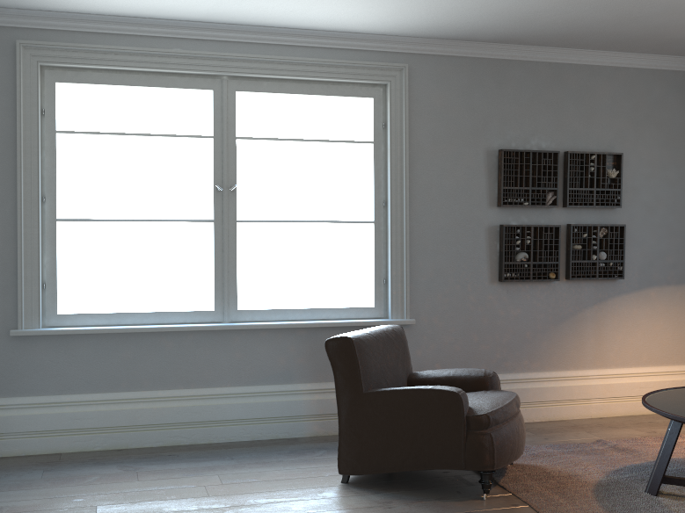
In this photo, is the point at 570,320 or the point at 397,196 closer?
the point at 397,196

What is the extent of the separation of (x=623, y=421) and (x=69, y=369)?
392 centimetres

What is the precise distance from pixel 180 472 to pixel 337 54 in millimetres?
2930

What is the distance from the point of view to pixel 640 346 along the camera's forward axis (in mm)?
6064

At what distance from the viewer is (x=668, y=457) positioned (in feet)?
12.8

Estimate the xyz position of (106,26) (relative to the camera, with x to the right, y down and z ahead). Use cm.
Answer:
(-149, -146, 489)

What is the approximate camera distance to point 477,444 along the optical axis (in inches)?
151

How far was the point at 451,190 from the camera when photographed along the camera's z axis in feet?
18.4

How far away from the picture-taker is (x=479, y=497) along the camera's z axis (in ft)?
12.9

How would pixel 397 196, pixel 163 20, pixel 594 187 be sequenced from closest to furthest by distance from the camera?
pixel 163 20, pixel 397 196, pixel 594 187

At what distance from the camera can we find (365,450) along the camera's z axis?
407 cm

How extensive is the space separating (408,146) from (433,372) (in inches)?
65.7

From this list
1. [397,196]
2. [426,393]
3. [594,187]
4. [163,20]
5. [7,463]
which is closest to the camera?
[426,393]

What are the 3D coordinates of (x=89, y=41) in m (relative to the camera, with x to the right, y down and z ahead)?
(-1.60, -1.36, 4.89)

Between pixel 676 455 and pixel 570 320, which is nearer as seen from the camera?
pixel 676 455

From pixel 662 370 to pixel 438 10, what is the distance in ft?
10.8

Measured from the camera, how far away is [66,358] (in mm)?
4842

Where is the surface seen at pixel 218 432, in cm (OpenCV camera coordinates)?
(-81, 116, 508)

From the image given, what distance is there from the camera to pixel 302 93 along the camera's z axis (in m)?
5.33

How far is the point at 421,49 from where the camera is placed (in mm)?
5522

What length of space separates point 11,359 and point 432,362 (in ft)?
9.20

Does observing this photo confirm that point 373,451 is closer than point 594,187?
Yes

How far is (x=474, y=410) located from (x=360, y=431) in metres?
0.61
